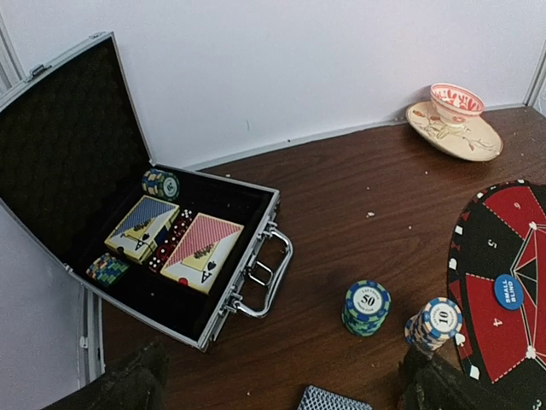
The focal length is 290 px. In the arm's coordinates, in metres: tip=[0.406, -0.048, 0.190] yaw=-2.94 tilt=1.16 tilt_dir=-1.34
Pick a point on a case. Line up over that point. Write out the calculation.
Case: at (74, 153)
Spot straight below the gripper: (294, 401)
Offset right in the picture ~ -0.239 m
Offset up in the picture ~ 0.201 m
Picture right, in the arm's axes = (cos(yaw), sin(yaw)) = (cos(-2.94), sin(-2.94)) = (-0.980, -0.200)
Picture up, in the arm's axes = (-sin(yaw), cos(yaw)) = (0.200, -0.980)
Move = offset right * picture right + offset up * picture up = -0.239 * (-0.980, -0.200) + 0.201 * (0.200, -0.980) = (0.274, -0.149) m
Goal = tip + move = (0.406, -0.048) + (0.274, -0.149) = (0.680, -0.197) m
Distance to move = sqrt(0.274**2 + (-0.149)**2) = 0.312 m
Lined up to begin with (within 0.02 m)? 0.312 >= 0.02, so no
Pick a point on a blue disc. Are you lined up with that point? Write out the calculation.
Blue disc: at (508, 290)
Spot straight below the gripper: (294, 401)
Offset right in the picture ~ 0.266 m
Offset up in the picture ~ 0.089 m
Picture right, in the arm's axes = (cos(yaw), sin(yaw)) = (cos(-2.94), sin(-2.94)) = (-0.980, -0.200)
Picture up, in the arm's axes = (-sin(yaw), cos(yaw)) = (0.200, -0.980)
Move = offset right * picture right + offset up * picture up = 0.266 * (-0.980, -0.200) + 0.089 * (0.200, -0.980) = (-0.243, -0.140) m
Goal = tip + move = (0.406, -0.048) + (-0.243, -0.140) = (0.163, -0.188) m
Distance to move = sqrt((-0.243)**2 + (-0.140)**2) = 0.280 m
Lined up (within 0.02 m)? 0.280 >= 0.02, so no
